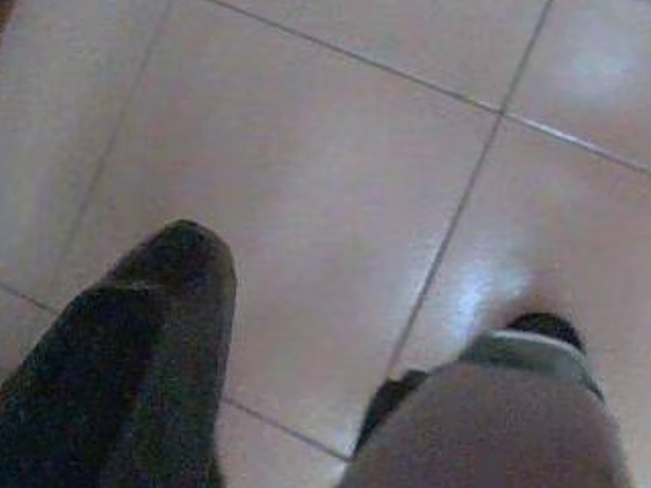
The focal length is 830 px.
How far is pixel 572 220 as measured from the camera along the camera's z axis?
0.612 meters

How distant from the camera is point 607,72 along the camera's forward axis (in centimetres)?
60.7

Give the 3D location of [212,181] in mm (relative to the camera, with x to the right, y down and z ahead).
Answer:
(-93, -52, 687)

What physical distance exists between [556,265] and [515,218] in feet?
0.154

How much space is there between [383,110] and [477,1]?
112 millimetres

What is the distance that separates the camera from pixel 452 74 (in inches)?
25.00

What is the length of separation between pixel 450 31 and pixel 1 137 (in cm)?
40.4

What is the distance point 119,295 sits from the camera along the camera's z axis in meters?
0.076

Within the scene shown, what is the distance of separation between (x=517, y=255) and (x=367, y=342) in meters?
0.137

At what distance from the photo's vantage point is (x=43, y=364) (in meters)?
0.069

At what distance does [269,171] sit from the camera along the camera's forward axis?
2.213 feet

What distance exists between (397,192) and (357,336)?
0.391ft

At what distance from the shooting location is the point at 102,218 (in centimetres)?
71.5

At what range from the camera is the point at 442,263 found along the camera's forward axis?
637 mm

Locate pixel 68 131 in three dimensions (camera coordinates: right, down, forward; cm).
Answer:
(-22.2, -9.9, 72.4)

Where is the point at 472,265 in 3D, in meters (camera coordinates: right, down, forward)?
(0.115, 0.016, 0.632)

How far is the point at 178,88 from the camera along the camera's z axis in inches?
27.36

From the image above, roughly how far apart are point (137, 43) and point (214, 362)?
663mm
